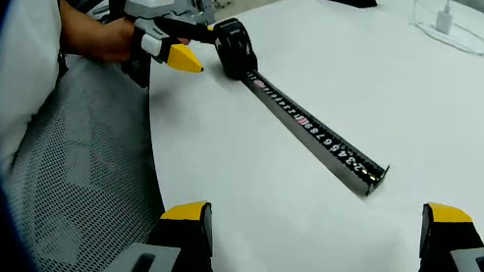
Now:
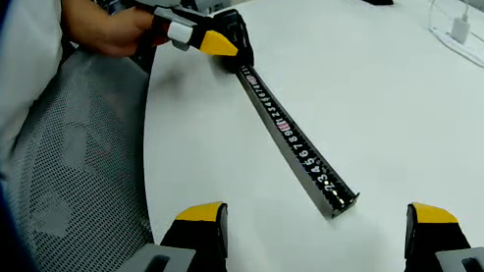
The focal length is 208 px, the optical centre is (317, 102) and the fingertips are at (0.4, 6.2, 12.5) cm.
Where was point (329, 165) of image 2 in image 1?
[354, 148]
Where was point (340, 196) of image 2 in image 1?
[370, 174]
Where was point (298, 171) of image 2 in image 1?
[325, 158]
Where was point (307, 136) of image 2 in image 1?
[327, 126]
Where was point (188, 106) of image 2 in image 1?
[196, 113]
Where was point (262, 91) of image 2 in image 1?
[273, 93]
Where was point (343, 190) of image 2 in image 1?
[372, 167]
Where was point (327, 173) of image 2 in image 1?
[354, 155]
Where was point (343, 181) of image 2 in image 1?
[370, 159]
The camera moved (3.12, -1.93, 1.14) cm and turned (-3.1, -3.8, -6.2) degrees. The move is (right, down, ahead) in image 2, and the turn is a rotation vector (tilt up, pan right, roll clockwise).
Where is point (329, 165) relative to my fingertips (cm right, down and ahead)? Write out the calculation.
Same point in image 1: (354, 148)
Lens distortion: small
With the camera's turn undone = (354, 148) rotated by (3.1, 3.8, 6.2) degrees = (363, 141)
Parallax in x = 363 − 329 = 34 px
Pixels from centre = 363 − 317 = 46 px
Depth = (focal length × move right − pixels from centre × move ahead) ÷ parallax = (208 × 3.12 − 46 × 1.14) ÷ 34 = (648.96 − 52.44) ÷ 34 = 596.52 ÷ 34 = 17.5 cm
Right of the camera ≈ 1.1 cm
Down from the camera ≈ 5.5 cm
From the fingertips = (right, down, depth) − fingertips = (1.1, 5.5, 17.5) − (0.4, 6.2, 12.5) = (0.7, -0.7, 5.0) cm
Would the fingertips close on that exact spot? no
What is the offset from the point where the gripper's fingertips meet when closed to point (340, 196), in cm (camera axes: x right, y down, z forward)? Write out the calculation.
Same point in image 1: (370, 174)
Lens distortion: small
With the camera's turn undone = (370, 174) rotated by (3.1, 3.8, 6.2) degrees = (376, 169)
Parallax in x = 376 − 340 = 36 px
Pixels from centre = 376 − 317 = 59 px
Depth = (focal length × move right − pixels from centre × move ahead) ÷ parallax = (208 × 3.12 − 59 × 1.14) ÷ 36 = (648.96 − 67.26) ÷ 36 = 581.7 ÷ 36 = 16.2 cm
Right of the camera ≈ 1.9 cm
Down from the camera ≈ 7.9 cm
From the fingertips = (right, down, depth) − fingertips = (1.9, 7.9, 16.2) − (0.4, 6.2, 12.5) = (1.5, 1.7, 3.7) cm
Would the fingertips close on that exact spot? no
